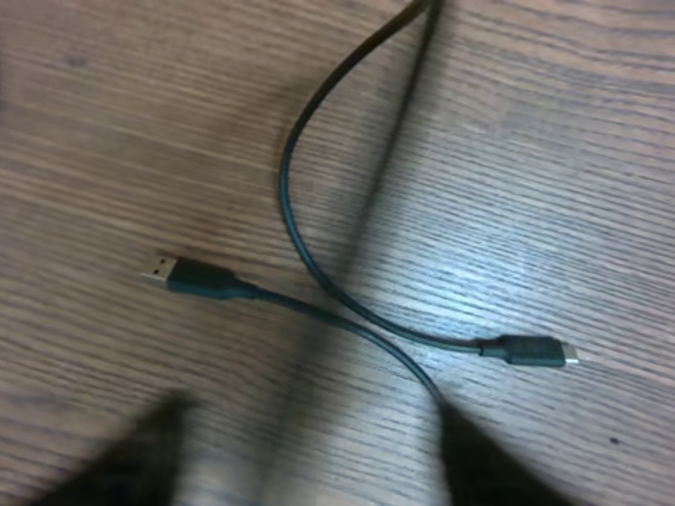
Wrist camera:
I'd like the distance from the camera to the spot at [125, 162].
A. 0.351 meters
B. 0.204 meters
B. 0.204 meters
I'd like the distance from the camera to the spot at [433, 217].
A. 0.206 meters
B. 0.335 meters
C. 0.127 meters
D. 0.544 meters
A. 0.206 meters
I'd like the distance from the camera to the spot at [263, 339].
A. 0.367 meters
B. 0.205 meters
B. 0.205 meters
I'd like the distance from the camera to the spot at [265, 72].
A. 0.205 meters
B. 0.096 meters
A. 0.205 meters
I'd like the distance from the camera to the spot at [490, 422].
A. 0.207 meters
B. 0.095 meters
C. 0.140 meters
A. 0.207 meters
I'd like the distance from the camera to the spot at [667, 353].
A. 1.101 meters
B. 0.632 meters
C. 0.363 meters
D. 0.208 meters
D. 0.208 meters
